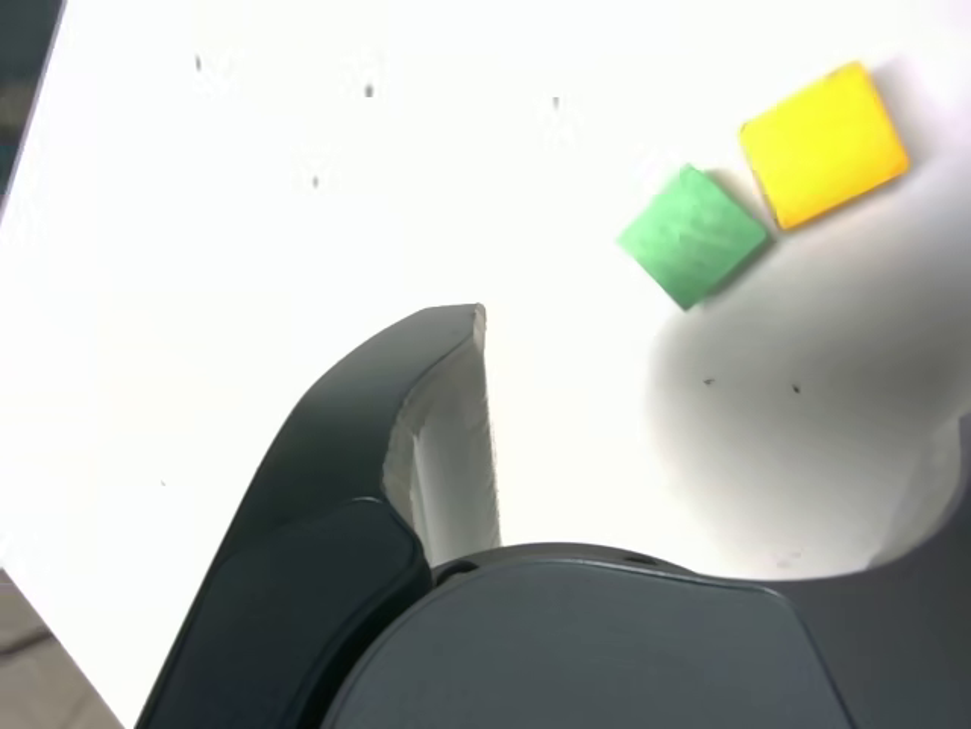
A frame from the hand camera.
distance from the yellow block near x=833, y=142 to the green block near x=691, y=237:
54 mm.
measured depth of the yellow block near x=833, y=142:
199 mm.
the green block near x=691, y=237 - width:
41 mm.
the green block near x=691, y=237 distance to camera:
221 mm.
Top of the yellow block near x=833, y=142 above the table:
38 mm.
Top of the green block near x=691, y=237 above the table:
39 mm.
